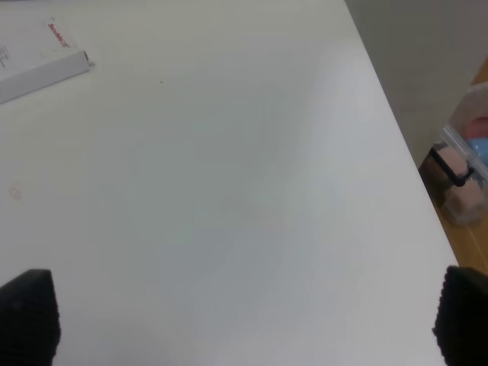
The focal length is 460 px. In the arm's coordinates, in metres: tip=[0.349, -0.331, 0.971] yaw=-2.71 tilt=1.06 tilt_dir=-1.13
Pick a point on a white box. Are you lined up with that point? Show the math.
White box: pixel (30, 58)
Where the gripper would land if lowered straight down: below the image
Error right in the image ≈ -0.205 m
Error up in the image ≈ 0.317 m
Image right, in the arm's axes = (cos(yaw), sin(yaw)) = (cos(-2.71), sin(-2.71)) = (-0.908, -0.418)
Image up, in the arm's axes = (-sin(yaw), cos(yaw)) = (0.418, -0.908)
Move = error right * image right + error up * image up = -0.205 * (-0.908, -0.418) + 0.317 * (0.418, -0.908) = (0.319, -0.202) m
Goal = tip + move = (0.349, -0.331) + (0.319, -0.202) = (0.668, -0.533) m
Distance to move = sqrt(0.319^2 + (-0.202)^2) = 0.378 m
Lined up (within 0.02 m)? 0.378 >= 0.02, so no
